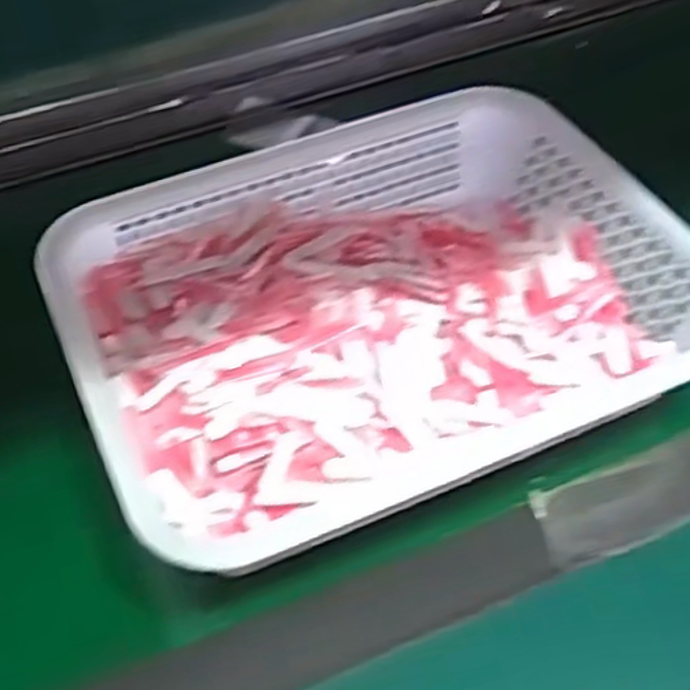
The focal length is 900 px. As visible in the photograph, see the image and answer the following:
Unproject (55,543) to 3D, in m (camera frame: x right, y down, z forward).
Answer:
(-0.170, 0.116, 0.529)

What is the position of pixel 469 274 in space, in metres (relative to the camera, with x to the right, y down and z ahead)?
(0.080, -0.046, 0.592)

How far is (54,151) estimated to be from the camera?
725 millimetres

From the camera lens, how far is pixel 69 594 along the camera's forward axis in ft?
1.727

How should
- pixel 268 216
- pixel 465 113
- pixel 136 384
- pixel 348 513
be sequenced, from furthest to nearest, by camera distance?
pixel 465 113 > pixel 268 216 > pixel 136 384 > pixel 348 513

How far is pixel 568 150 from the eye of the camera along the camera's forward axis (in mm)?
614

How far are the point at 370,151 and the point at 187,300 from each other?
0.600ft

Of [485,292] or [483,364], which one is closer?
[483,364]

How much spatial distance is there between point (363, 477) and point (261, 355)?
3.57 inches

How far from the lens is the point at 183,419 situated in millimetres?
493

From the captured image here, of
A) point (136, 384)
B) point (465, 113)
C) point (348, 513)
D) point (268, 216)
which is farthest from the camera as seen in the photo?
point (465, 113)

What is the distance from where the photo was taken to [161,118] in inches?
29.62

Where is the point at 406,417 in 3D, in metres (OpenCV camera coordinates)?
(0.032, 0.038, 0.486)

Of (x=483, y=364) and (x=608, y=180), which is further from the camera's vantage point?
(x=608, y=180)

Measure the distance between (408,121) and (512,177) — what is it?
86mm

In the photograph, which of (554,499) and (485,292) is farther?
(485,292)

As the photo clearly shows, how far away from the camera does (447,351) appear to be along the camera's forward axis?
0.529m

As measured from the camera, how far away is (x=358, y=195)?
0.638 meters

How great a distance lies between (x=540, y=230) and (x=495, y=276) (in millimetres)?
51

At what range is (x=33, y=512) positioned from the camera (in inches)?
20.74

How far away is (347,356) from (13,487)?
0.211 m

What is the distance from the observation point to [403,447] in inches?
18.90

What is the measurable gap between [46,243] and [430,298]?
0.783ft
